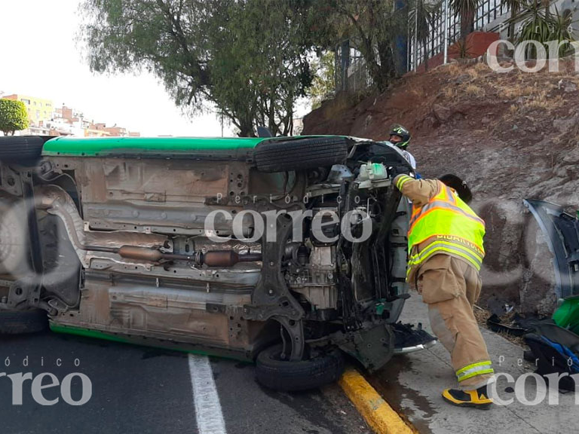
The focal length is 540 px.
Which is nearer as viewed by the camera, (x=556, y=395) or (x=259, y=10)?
(x=556, y=395)

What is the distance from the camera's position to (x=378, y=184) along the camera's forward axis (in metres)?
3.80

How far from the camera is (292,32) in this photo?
14118mm

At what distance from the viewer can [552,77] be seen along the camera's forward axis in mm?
9536

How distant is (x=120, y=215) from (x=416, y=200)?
7.23ft

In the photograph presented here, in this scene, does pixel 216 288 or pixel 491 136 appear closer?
pixel 216 288

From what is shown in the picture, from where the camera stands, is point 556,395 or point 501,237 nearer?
point 556,395

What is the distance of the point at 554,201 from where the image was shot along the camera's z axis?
5.35 metres

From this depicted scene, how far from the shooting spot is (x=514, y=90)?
31.7ft

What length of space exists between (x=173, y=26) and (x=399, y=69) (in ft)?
24.4

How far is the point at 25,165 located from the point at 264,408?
269 centimetres

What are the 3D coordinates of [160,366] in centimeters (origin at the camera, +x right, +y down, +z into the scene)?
(-97, 112, 407)

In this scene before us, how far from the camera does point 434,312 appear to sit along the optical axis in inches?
146

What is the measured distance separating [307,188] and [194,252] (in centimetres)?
96

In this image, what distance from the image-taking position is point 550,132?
7.70m

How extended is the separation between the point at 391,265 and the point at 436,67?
9.64 meters

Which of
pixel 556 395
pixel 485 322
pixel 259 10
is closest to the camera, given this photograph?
pixel 556 395

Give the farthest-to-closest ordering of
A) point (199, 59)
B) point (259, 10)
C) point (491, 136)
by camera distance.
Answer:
point (199, 59)
point (259, 10)
point (491, 136)

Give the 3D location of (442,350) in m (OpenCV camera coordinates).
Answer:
(1.24, 1.08, 4.40)

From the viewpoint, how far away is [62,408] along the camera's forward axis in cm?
334

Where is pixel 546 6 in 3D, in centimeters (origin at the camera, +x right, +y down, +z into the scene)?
(532, -435, 1125)

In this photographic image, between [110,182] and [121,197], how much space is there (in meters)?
0.14

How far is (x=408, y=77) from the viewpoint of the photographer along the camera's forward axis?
13438mm
